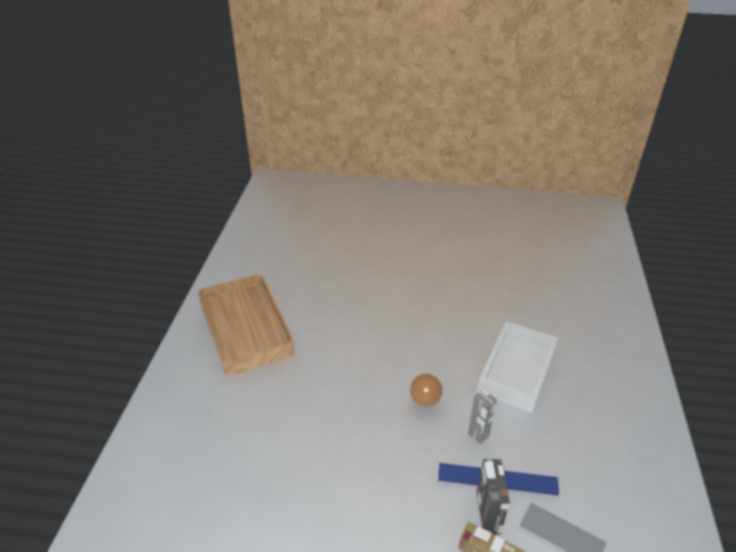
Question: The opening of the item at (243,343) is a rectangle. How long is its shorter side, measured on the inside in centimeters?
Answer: 8.9

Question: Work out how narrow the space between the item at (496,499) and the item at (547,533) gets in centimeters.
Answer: 1.8

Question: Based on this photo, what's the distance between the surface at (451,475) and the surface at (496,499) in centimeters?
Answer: 9.0

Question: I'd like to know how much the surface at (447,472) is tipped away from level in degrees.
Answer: 0

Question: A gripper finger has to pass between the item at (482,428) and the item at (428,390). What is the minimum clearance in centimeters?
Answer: 4.7

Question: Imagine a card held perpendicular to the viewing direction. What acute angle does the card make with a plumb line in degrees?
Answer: 40

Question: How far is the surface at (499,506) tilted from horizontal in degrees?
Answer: 87

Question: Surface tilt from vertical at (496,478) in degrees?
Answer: 90

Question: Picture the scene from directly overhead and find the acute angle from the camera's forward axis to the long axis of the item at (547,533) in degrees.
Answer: 57

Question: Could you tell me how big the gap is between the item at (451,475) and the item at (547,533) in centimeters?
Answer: 1.6

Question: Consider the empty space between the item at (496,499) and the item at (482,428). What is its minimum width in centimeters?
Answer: 6.0

